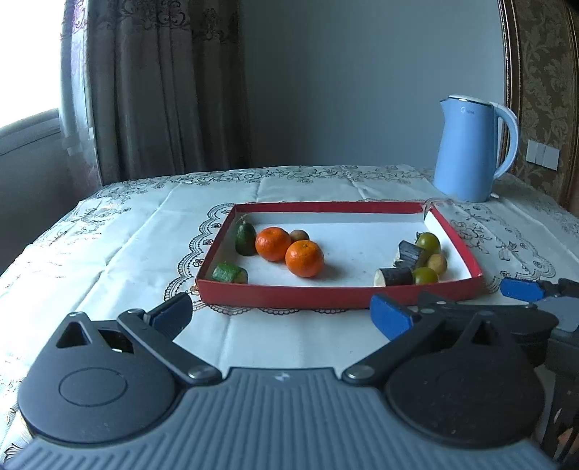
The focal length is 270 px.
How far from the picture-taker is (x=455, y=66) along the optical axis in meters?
0.873

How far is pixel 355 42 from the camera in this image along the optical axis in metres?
1.007

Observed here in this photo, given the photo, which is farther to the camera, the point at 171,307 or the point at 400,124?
the point at 400,124

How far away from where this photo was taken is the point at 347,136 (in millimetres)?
1222

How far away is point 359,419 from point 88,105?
90.5 cm

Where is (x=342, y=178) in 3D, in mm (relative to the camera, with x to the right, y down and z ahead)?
(139, -120, 611)

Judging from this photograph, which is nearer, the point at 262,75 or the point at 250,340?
the point at 250,340

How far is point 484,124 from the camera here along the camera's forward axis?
0.426m

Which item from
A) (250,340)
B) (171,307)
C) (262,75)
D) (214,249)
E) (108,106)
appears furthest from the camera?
(262,75)

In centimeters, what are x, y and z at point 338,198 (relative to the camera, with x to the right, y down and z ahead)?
(10.9, -6.2, 51.9)

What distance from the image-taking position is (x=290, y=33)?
3.499ft

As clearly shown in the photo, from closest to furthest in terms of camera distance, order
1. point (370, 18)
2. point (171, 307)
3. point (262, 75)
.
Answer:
1. point (171, 307)
2. point (370, 18)
3. point (262, 75)

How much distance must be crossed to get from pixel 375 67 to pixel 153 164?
1042 millimetres

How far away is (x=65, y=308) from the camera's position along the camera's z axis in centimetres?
25.3

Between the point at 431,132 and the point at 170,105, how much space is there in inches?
44.67

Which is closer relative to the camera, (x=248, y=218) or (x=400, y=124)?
(x=248, y=218)

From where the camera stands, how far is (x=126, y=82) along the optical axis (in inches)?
25.45

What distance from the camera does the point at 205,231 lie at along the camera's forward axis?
1.385 feet

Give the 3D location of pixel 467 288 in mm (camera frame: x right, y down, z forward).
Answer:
(204, 65, 242)

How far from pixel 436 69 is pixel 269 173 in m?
0.986

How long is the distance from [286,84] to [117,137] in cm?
83.9

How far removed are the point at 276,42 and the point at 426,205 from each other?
3.829 ft

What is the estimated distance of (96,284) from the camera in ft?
0.978
